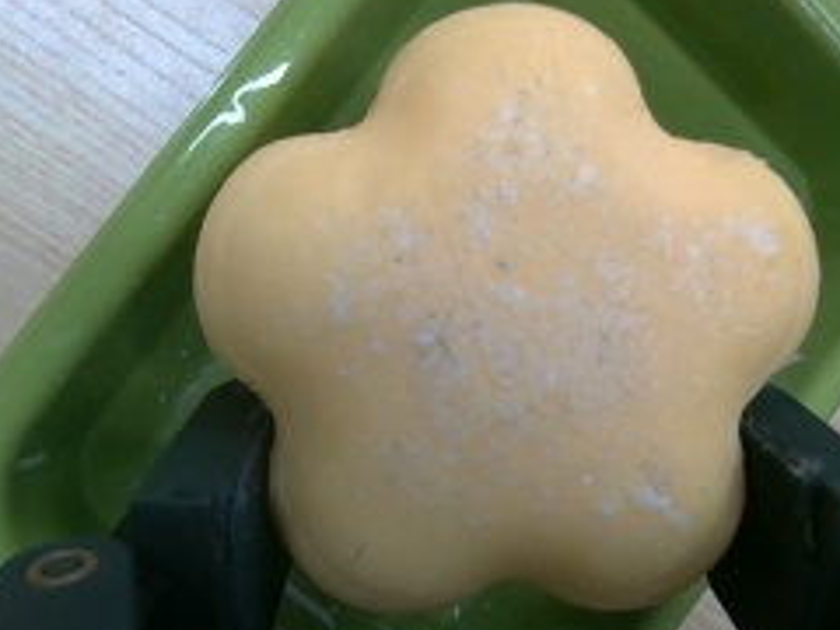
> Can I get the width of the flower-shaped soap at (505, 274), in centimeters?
Probably around 6.3 centimeters.
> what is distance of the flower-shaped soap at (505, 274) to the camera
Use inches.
It's roughly 2.8 inches from the lens.
